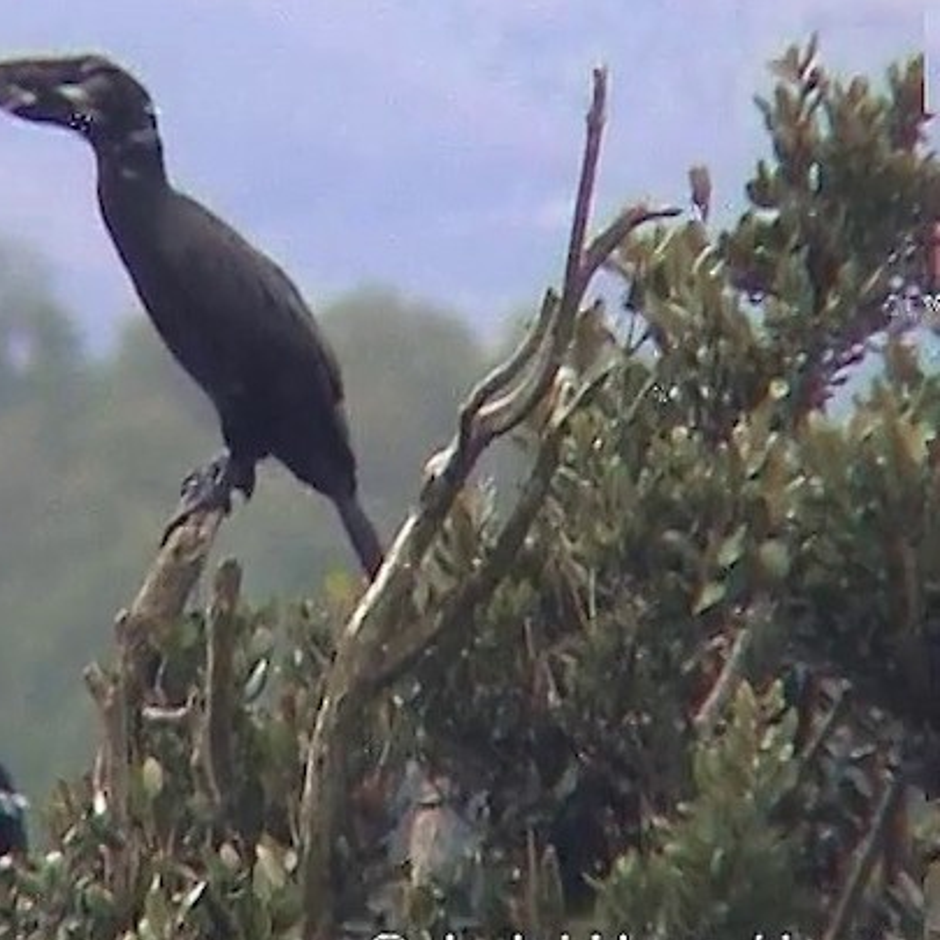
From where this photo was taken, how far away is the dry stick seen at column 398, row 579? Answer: 113.6 in or so.
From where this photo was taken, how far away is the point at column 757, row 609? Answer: 122.2 in or so.
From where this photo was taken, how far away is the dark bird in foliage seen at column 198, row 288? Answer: 144.5 in or so.
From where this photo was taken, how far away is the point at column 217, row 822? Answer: 122.5 in or so.
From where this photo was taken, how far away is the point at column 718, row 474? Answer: 120.9 in or so.
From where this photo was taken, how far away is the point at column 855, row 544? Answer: 119.1 in or so.
